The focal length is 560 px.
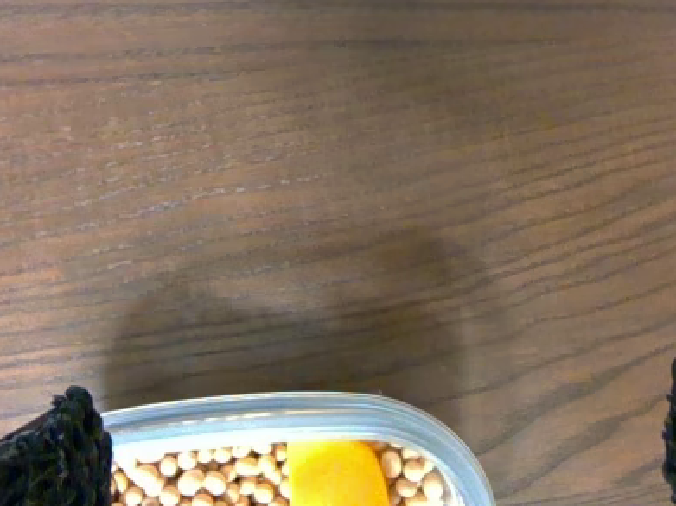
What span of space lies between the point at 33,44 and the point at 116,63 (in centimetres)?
3.4

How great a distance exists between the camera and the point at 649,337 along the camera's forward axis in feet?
0.776

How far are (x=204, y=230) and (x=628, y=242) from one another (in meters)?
0.181

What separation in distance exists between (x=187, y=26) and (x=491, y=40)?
12.8 centimetres

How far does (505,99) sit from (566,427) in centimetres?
14.3

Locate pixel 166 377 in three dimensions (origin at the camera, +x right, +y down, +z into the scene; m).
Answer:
(-0.070, 0.051, 0.236)

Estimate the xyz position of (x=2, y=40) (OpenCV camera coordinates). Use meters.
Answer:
(-0.136, -0.087, 0.232)

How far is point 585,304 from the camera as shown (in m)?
0.236

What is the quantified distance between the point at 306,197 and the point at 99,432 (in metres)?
0.149

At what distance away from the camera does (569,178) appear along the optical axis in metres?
0.235

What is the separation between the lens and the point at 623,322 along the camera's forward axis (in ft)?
0.775

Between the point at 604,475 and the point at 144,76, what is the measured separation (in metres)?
0.258

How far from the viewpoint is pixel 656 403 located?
0.237 meters

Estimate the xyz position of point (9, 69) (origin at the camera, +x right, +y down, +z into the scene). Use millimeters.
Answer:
(-134, -75, 233)

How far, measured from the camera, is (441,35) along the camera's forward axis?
233 millimetres

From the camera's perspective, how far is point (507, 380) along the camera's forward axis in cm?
23.7

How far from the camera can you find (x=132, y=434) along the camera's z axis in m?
0.165

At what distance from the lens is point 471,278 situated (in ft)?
0.773
